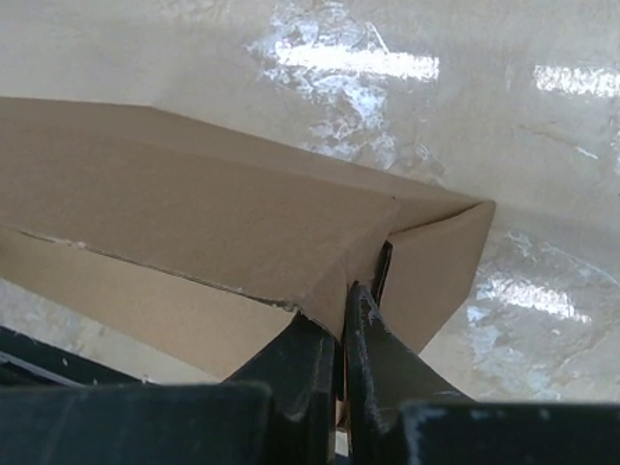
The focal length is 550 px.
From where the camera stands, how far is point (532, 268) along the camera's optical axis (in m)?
0.305

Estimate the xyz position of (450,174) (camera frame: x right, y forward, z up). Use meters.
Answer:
(0.083, 0.319, 0.034)

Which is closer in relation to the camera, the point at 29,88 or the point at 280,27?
the point at 280,27

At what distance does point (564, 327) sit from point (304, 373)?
0.858ft

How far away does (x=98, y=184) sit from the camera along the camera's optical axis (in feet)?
0.534

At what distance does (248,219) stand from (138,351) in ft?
1.147

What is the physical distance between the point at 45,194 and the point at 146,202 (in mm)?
29

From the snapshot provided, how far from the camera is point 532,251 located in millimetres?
304

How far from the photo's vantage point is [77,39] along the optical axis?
44.0 centimetres

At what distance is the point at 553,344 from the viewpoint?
1.001ft

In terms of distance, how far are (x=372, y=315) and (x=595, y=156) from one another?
22.3 cm

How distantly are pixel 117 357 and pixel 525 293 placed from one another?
0.334 m

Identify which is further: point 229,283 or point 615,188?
point 615,188

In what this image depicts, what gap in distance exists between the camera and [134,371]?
1.517ft

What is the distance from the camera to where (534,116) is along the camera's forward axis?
0.962 ft

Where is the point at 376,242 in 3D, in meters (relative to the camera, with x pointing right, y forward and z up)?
(0.019, 0.152, -0.003)

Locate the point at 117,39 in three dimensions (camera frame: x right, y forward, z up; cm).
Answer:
(-14.5, 42.1, 14.6)

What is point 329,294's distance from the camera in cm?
12.2

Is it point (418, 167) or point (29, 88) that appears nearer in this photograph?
point (418, 167)

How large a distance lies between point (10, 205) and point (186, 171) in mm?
50

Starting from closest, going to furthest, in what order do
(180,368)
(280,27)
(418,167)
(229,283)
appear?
(229,283) < (418,167) < (280,27) < (180,368)

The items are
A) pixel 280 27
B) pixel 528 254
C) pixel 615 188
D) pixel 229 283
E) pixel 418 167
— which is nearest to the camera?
pixel 229 283

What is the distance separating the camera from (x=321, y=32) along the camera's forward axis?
34.4 centimetres
